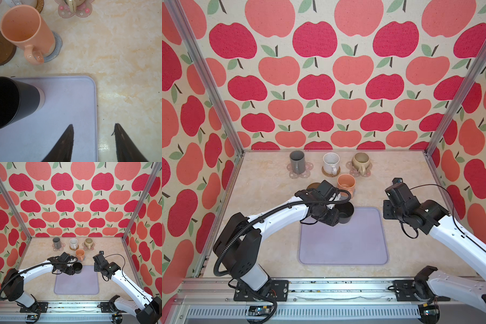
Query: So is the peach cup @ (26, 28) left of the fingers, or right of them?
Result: Left
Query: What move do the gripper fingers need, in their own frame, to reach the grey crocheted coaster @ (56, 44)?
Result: Left by 11.4 centimetres / up by 4.4 centimetres / forward by 24.2 centimetres
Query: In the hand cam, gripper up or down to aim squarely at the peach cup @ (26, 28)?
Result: Up
